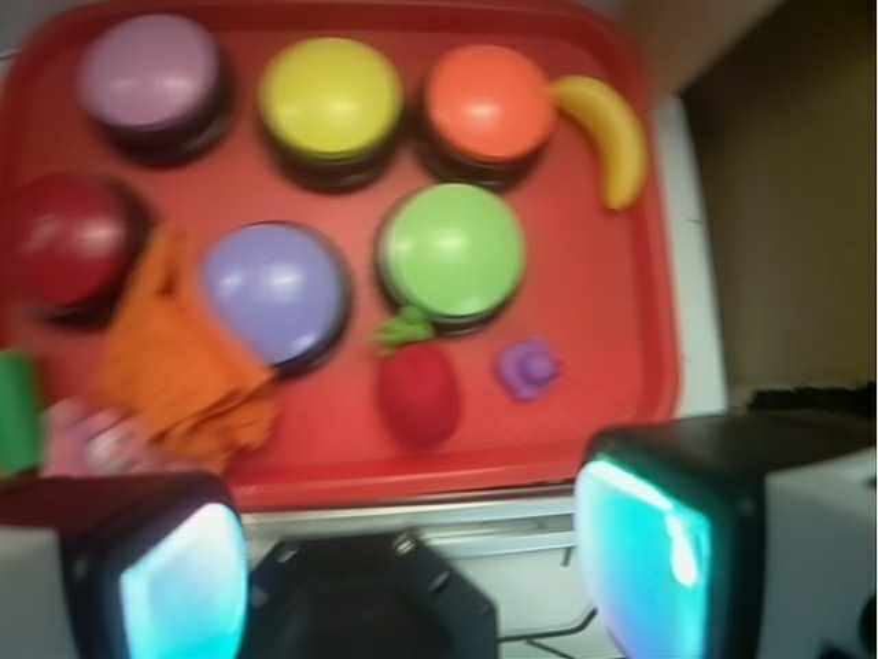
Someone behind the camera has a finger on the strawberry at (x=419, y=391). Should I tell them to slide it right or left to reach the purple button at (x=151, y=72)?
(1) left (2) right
1
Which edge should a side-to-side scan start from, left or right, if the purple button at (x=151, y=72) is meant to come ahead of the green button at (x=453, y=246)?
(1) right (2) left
2
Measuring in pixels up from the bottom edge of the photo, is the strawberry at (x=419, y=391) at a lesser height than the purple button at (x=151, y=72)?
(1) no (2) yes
2
